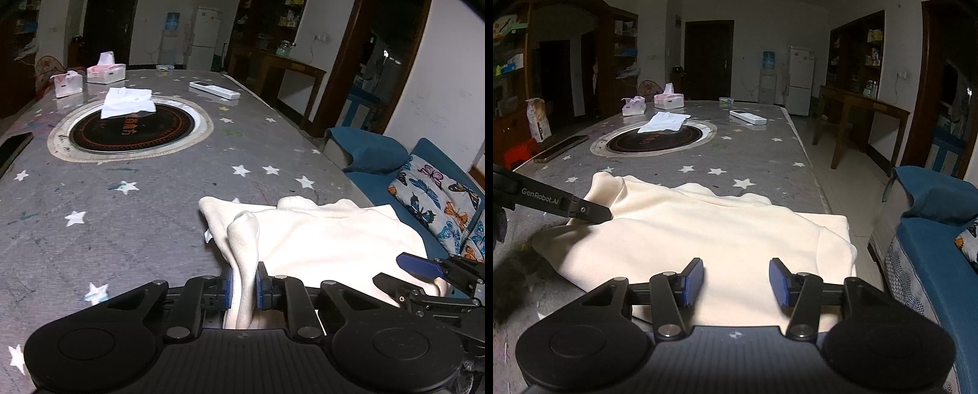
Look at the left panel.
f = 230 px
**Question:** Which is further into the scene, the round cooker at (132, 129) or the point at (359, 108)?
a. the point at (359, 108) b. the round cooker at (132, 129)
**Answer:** a

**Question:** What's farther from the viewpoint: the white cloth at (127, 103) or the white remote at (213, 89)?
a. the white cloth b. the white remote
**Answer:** b

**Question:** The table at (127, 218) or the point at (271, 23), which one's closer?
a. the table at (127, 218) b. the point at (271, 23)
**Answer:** a

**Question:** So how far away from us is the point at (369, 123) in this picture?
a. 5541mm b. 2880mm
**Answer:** b

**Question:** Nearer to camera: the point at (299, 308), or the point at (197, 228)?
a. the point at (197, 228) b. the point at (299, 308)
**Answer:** b

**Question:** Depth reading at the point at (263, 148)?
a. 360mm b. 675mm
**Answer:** a

